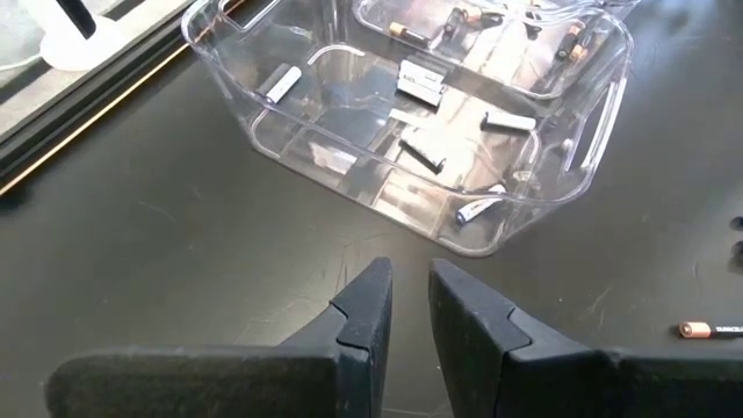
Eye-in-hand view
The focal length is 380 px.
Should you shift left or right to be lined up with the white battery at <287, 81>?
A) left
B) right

A)

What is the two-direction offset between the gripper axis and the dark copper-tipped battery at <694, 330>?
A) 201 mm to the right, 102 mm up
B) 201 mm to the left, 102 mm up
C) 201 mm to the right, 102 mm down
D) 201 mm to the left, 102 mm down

C)

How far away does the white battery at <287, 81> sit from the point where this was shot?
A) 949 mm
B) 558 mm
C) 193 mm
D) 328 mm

D)

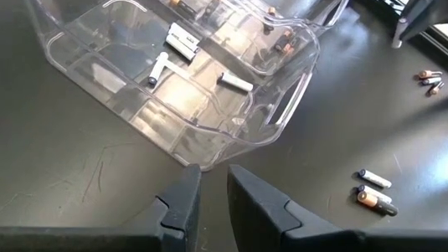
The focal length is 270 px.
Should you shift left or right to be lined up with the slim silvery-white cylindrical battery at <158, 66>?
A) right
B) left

B)

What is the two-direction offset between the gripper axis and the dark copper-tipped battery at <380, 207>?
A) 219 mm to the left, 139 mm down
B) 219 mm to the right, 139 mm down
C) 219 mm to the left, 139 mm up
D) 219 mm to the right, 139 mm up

B)

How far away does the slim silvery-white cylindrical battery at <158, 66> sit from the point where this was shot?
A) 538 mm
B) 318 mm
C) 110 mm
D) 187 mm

B)

